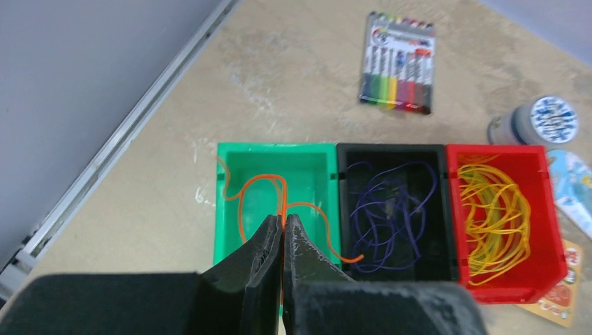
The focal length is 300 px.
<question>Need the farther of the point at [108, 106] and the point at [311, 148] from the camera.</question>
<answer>the point at [108, 106]</answer>
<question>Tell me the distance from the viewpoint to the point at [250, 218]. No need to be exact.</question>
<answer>365 mm</answer>
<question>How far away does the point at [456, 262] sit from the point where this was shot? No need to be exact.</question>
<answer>300 mm</answer>
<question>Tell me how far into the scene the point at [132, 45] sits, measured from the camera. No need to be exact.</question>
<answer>354 mm</answer>
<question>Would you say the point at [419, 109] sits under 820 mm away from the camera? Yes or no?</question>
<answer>yes</answer>
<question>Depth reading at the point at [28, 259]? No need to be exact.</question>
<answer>341 mm</answer>
